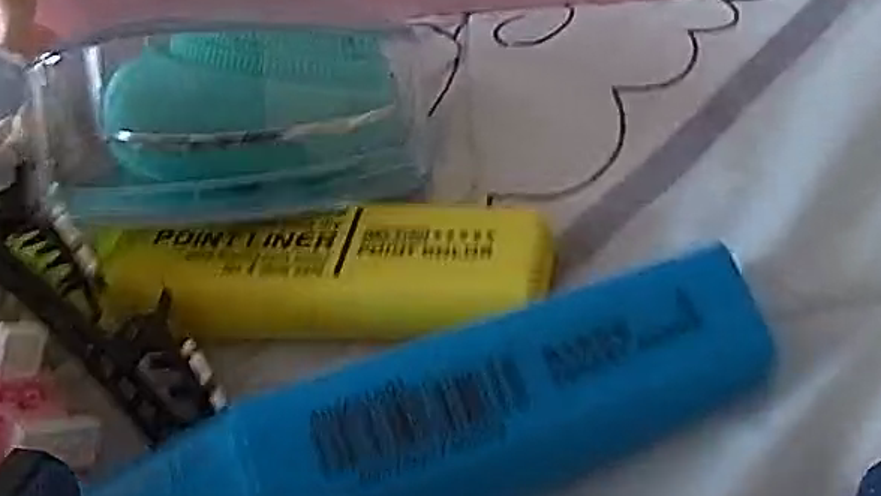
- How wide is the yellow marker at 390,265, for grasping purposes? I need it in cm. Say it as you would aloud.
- two centimetres
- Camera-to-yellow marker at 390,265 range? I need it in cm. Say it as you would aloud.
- fourteen centimetres
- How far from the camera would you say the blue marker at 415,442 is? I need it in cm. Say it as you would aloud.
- twelve centimetres
